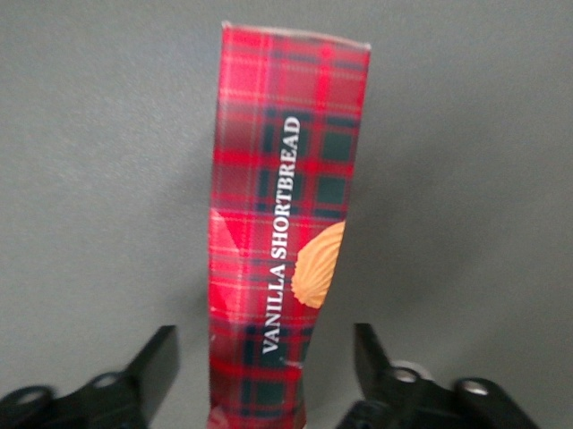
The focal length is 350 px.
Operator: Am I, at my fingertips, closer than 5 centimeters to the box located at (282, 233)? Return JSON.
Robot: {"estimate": false}
